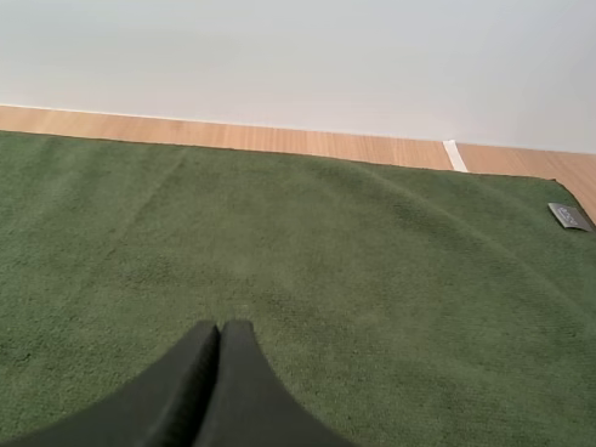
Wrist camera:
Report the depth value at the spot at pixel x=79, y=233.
The camera is 12.5 inches from the spot at pixel x=79, y=233.

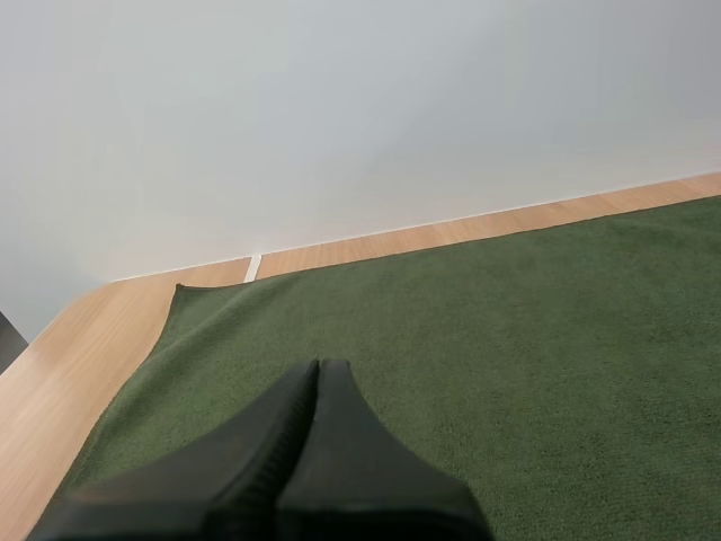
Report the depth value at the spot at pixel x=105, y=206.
The camera is 18.5 inches from the spot at pixel x=105, y=206.

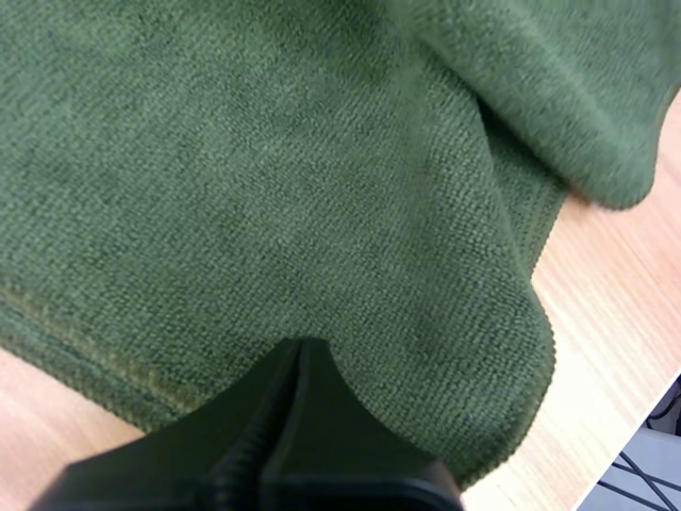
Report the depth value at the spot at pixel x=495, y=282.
The camera is 4.8 inches from the spot at pixel x=495, y=282.

